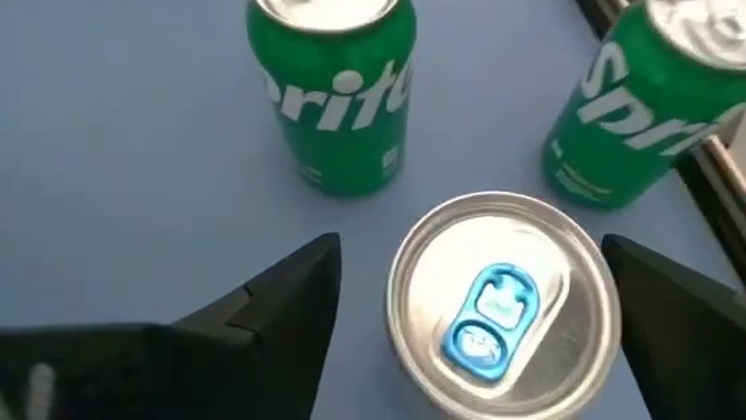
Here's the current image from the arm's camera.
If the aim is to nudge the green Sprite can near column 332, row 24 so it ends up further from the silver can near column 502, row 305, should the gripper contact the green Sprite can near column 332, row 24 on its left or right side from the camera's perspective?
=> right
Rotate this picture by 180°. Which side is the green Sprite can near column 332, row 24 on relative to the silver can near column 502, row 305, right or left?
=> right
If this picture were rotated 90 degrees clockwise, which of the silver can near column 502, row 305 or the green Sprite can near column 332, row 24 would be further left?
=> the silver can
